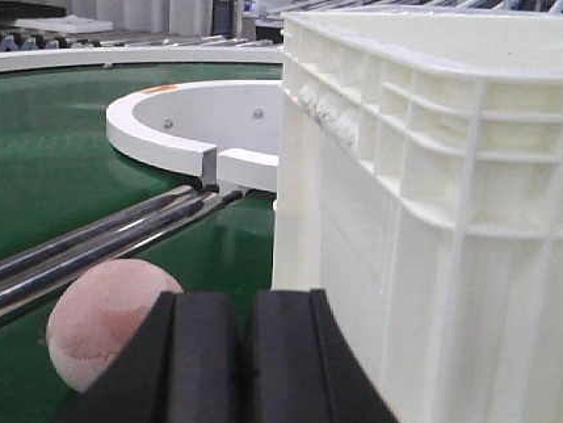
- which nearer the point at <253, 178> vs the reddish-pink round fruit: reddish-pink round fruit
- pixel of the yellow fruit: yellow fruit not visible
